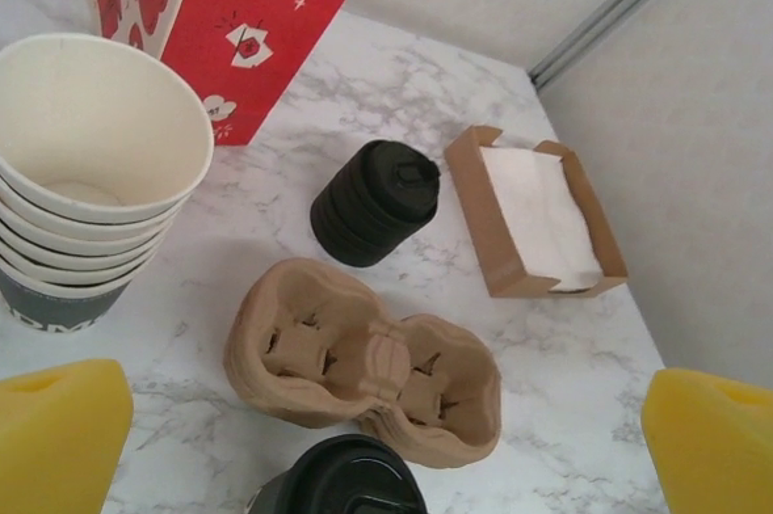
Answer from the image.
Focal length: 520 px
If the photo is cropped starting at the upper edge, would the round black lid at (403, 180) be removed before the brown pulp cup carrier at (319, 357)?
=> yes
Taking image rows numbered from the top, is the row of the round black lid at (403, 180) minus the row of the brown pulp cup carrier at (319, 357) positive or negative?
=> negative
